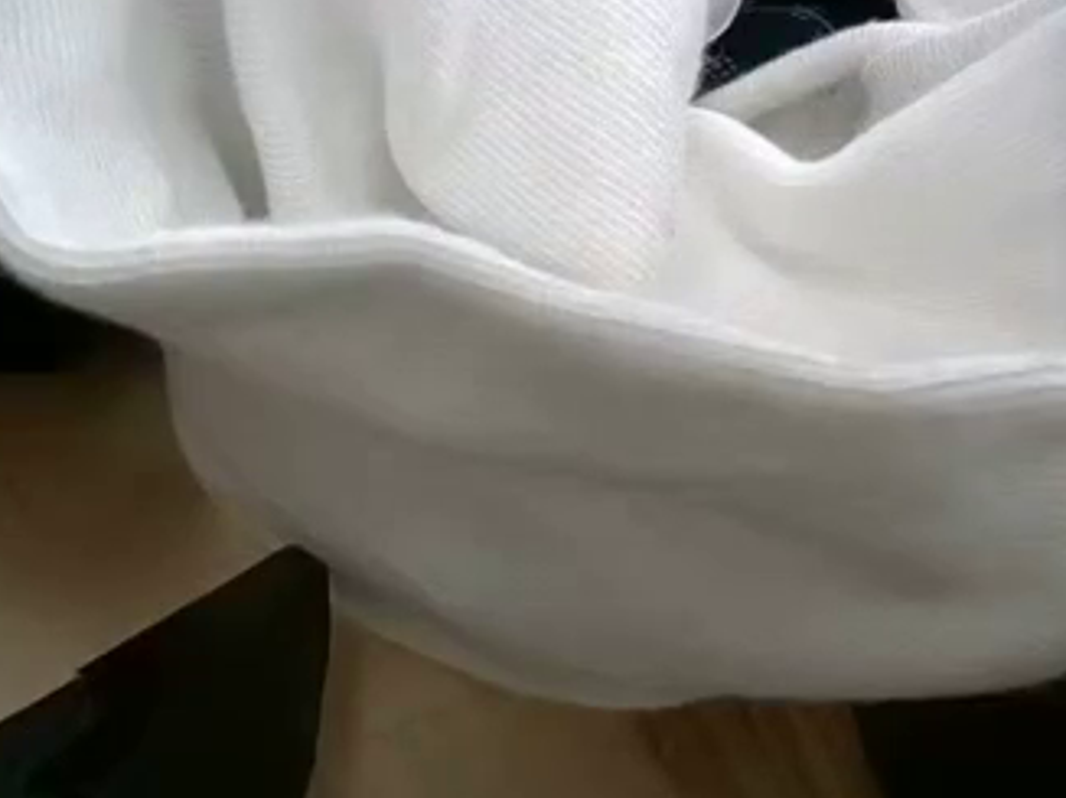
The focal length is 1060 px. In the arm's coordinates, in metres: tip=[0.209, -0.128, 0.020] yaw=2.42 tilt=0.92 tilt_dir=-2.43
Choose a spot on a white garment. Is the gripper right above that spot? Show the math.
White garment: pixel (702, 405)
Going straight down, the gripper lands at: (579, 601)
Offset right in the image ≈ -0.005 m (as if seen from straight overhead; perspective puts the point's pixel right of the landing spot)
Offset up in the image ≈ -0.007 m (as if seen from straight overhead; perspective puts the point's pixel above the landing spot)
Image right, in the arm's axes = (cos(yaw), sin(yaw)) = (cos(2.42), sin(2.42)) = (-0.751, 0.661)
Image up, in the arm's axes = (-sin(yaw), cos(yaw)) = (-0.661, -0.751)
Move = offset right * image right + offset up * image up = -0.005 * (-0.751, 0.661) + (-0.007) * (-0.661, -0.751) = (0.008, 0.002) m
Goal = tip + move = (0.209, -0.128) + (0.008, 0.002) = (0.217, -0.126) m
Length of the move = sqrt(0.008^2 + 0.002^2) = 0.008 m
Lined up (within 0.02 m)? 0.008 < 0.02, so yes
